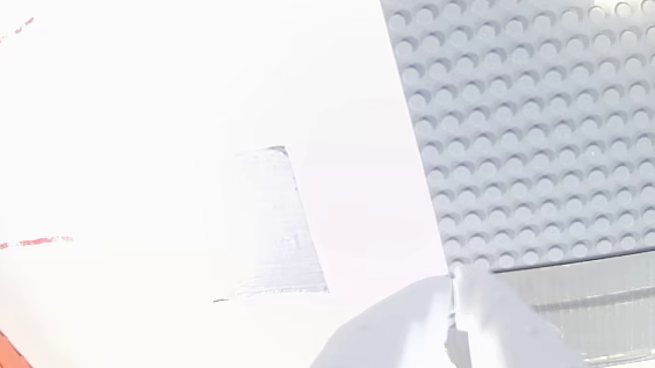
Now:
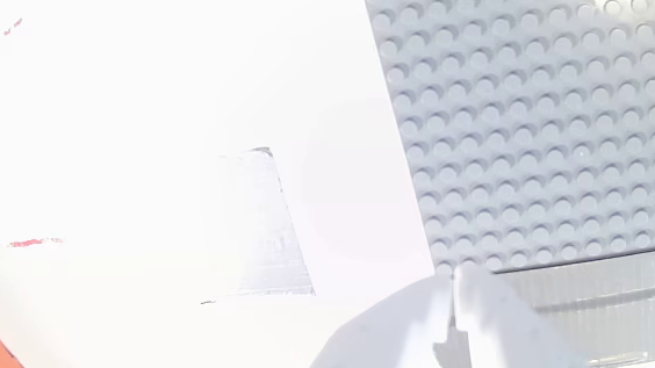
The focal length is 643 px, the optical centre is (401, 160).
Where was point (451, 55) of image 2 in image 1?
[465, 55]
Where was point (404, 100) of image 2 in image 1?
[419, 99]
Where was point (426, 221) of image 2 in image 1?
[440, 219]
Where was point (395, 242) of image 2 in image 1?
[408, 240]
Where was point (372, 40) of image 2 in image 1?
[387, 40]
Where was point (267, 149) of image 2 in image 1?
[282, 147]
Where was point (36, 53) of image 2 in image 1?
[48, 52]
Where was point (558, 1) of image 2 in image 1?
[570, 3]
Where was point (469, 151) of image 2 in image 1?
[483, 150]
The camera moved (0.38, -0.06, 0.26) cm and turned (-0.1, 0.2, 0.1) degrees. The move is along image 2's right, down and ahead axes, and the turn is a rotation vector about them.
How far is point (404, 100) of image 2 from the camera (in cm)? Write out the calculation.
Same point in image 1: (419, 99)
Lens distortion: small
Corrected for the turn = (419, 99) rotated by (0.1, -0.2, -0.1) degrees = (417, 98)
Disparity in x = 417 - 404 = 13 px
Pixels from centre = 417 - 401 = 16 px
Depth = (focal length * move right - pixels from centre * move ahead) / disparity = (643 * 0.38 - 16 * 0.26) / 13 = (244.34 - 4.16) / 13 = 240.18 / 13 = 18.5 cm
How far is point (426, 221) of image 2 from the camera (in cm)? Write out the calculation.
Same point in image 1: (440, 219)
Lens distortion: small
Corrected for the turn = (440, 219) rotated by (0.1, -0.2, -0.1) degrees = (438, 218)
Disparity in x = 438 - 426 = 12 px
Pixels from centre = 438 - 401 = 37 px
Depth = (focal length * move right - pixels from centre * move ahead) / disparity = (643 * 0.38 - 37 * 0.26) / 12 = (244.34 - 9.62) / 12 = 234.72 / 12 = 19.6 cm
